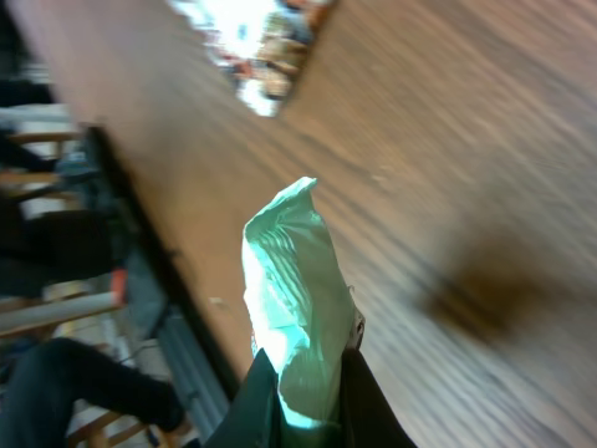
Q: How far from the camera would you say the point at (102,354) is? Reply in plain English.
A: Its depth is about 109.0 cm.
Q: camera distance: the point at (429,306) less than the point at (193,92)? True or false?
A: True
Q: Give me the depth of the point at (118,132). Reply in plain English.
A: Roughly 44.5 cm.
